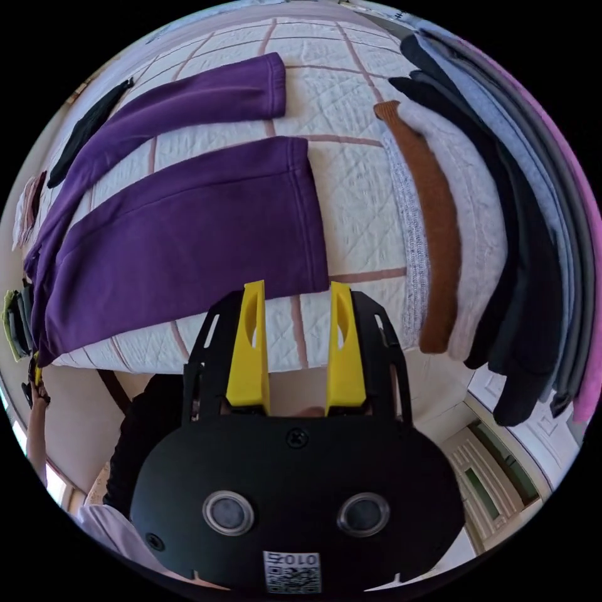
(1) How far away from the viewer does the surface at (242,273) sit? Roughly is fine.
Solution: From the lens, the surface at (242,273) is about 24 cm away.
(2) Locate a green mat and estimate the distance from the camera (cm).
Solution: I'd need a view that shows the green mat, and this one doesn't.
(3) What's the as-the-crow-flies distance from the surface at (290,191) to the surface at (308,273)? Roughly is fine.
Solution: A straight line from the surface at (290,191) to the surface at (308,273) would be 12 cm long.
